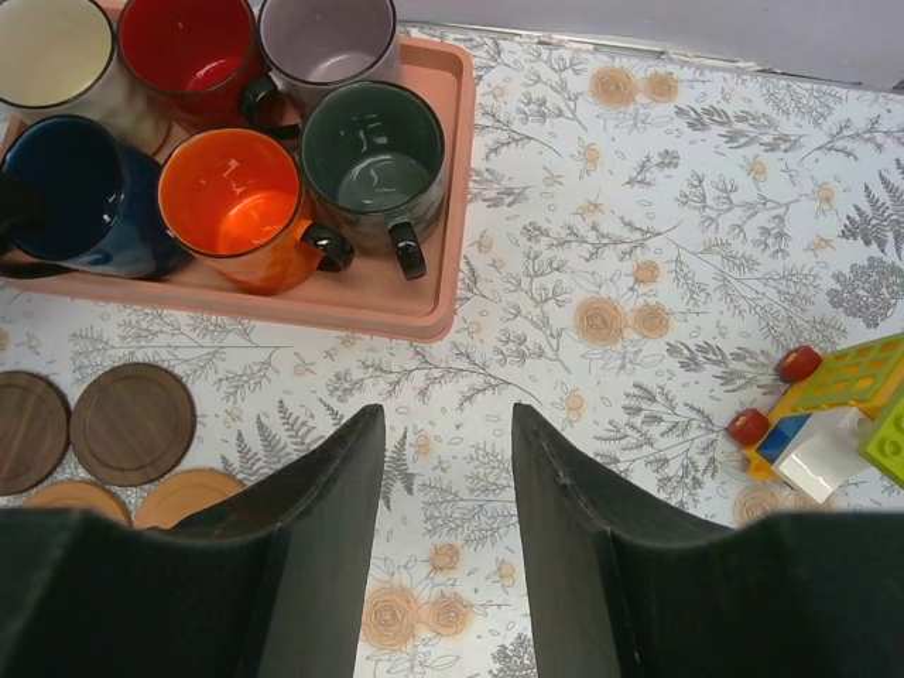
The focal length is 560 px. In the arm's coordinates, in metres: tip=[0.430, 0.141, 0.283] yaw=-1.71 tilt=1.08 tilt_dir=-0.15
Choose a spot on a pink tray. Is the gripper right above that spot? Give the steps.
Pink tray: pixel (369, 300)
Spot straight below the gripper: (449, 447)
Error right in the picture ≈ -0.058 m
Error up in the picture ≈ 0.106 m
Picture right, in the arm's axes = (cos(yaw), sin(yaw)) = (cos(-1.71), sin(-1.71)) = (-0.139, -0.990)
Picture up, in the arm's axes = (-sin(yaw), cos(yaw)) = (0.990, -0.139)
Move = error right · picture right + error up · picture up = -0.058 · (-0.139, -0.990) + 0.106 · (0.990, -0.139) = (0.113, 0.043) m
Target = tip + move = (0.430, 0.141) + (0.113, 0.043) = (0.543, 0.184) m
Length of the move = √(0.113² + 0.043²) = 0.121 m
Lined up (within 0.02 m)? 0.121 ≥ 0.02, so no
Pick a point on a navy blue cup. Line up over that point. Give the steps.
Navy blue cup: pixel (95, 225)
Spot straight below the gripper: (449, 447)
Error right in the picture ≈ -0.240 m
Error up in the picture ≈ 0.145 m
Picture right, in the arm's axes = (cos(yaw), sin(yaw)) = (cos(-1.71), sin(-1.71)) = (-0.139, -0.990)
Picture up, in the arm's axes = (-sin(yaw), cos(yaw)) = (0.990, -0.139)
Move = error right · picture right + error up · picture up = -0.240 · (-0.139, -0.990) + 0.145 · (0.990, -0.139) = (0.177, 0.217) m
Target = tip + move = (0.430, 0.141) + (0.177, 0.217) = (0.607, 0.358) m
Length of the move = √(0.177² + 0.217²) = 0.280 m
Already lined up (within 0.02 m)? 0.280 ≥ 0.02, so no
